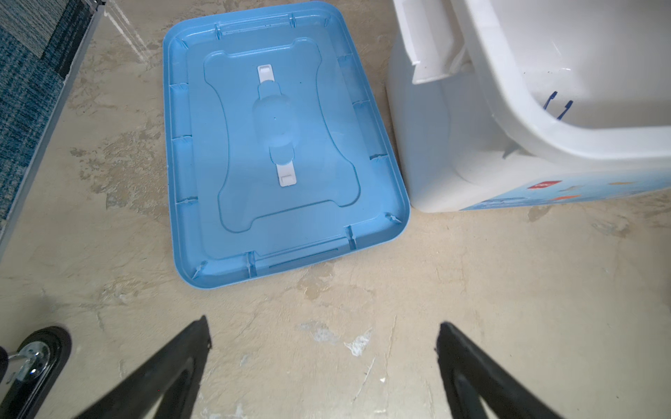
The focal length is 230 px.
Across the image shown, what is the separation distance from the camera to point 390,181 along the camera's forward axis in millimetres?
270

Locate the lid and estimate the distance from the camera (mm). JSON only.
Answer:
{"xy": [283, 145], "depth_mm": 277}

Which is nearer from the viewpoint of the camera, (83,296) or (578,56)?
(83,296)

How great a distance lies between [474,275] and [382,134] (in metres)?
0.18

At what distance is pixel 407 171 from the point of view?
0.836ft

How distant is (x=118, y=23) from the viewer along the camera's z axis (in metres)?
0.34

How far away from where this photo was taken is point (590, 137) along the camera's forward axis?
0.312ft

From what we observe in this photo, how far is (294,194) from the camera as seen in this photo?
0.26 meters

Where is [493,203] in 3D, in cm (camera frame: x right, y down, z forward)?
(16.5, 0.1, 22.6)

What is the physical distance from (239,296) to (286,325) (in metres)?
0.05

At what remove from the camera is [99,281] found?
23.3 cm

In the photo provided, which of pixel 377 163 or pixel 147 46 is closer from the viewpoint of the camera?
pixel 377 163

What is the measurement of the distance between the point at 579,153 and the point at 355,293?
0.19m

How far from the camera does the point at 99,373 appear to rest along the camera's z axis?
21.1cm

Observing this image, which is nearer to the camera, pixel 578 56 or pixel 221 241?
pixel 221 241

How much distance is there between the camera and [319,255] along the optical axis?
24.1 cm

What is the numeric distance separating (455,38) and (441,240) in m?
0.18

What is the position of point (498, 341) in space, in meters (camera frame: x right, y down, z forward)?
(0.173, 0.127, 0.229)
